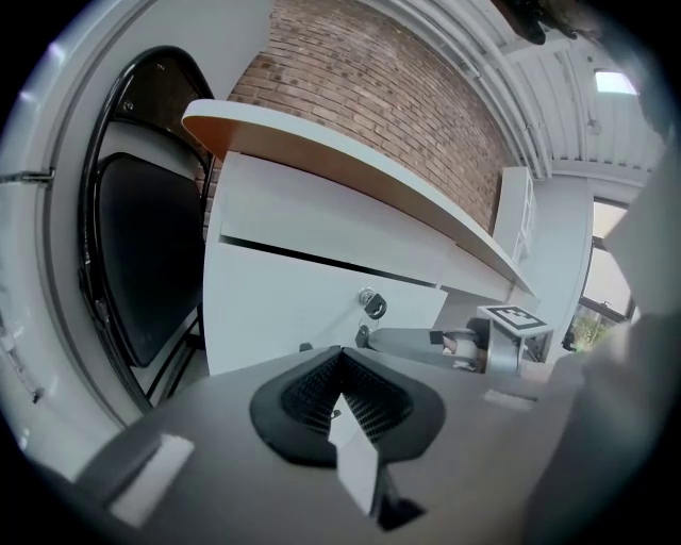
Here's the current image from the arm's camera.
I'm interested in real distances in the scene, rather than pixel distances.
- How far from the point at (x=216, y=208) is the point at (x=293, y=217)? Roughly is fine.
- 8 cm
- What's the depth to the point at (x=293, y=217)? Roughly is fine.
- 15 cm
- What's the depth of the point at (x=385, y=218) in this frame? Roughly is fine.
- 18 cm
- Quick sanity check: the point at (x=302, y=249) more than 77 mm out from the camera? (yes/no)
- yes
